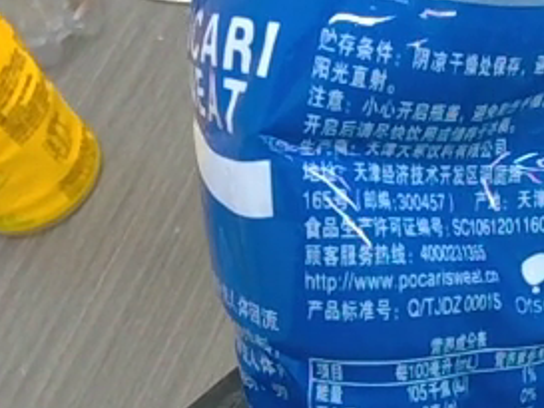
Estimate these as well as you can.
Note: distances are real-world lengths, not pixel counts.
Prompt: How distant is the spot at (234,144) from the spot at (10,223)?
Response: 338 millimeters

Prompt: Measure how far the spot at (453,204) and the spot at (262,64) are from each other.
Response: 26 millimeters

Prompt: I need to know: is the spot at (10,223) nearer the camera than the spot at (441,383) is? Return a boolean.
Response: False

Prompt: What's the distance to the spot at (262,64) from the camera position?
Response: 93 millimeters

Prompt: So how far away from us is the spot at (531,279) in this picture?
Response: 99 millimeters

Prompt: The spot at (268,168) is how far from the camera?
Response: 95 millimeters

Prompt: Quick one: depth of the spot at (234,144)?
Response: 96 millimeters

